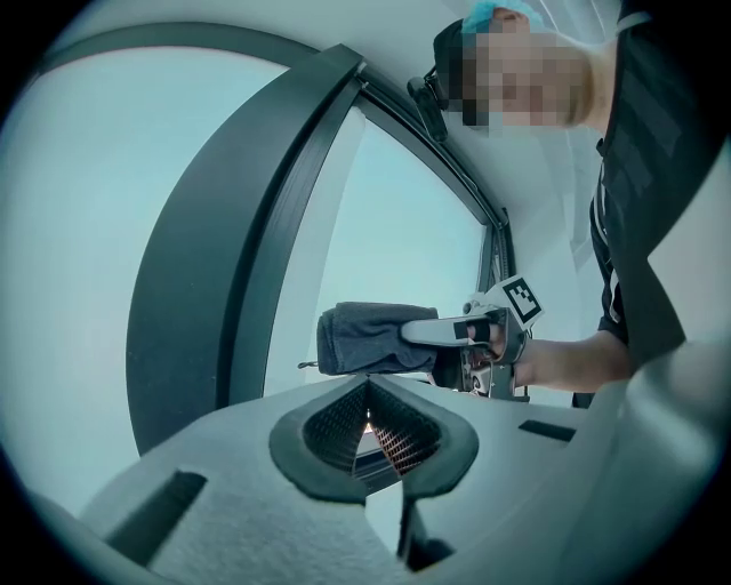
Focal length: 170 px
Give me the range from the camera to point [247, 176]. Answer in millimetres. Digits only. 111
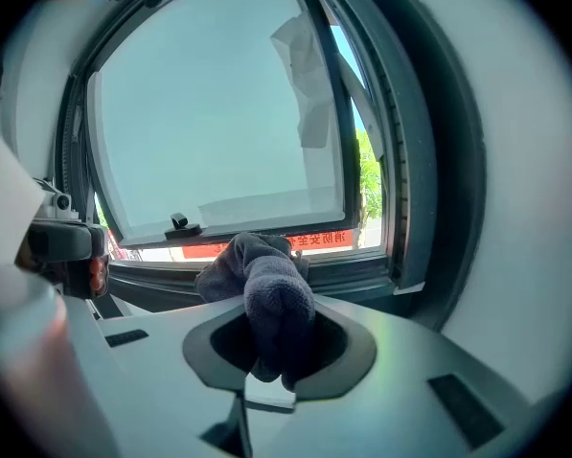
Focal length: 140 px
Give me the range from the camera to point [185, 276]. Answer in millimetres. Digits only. 164
